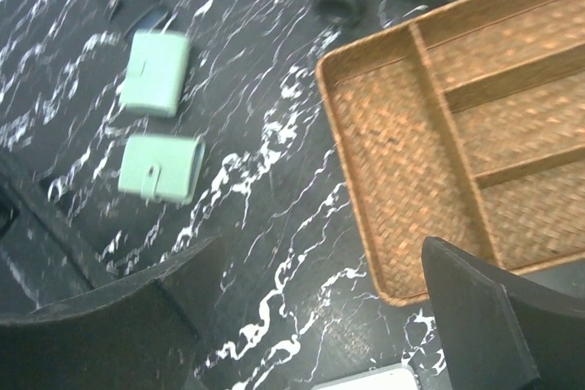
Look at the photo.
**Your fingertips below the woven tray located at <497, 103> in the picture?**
Yes.

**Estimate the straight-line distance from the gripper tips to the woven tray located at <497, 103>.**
29.9 centimeters from the fingertips.

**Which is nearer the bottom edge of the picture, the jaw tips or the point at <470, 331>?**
The point at <470, 331> is nearer the bottom of the picture than the jaw tips.

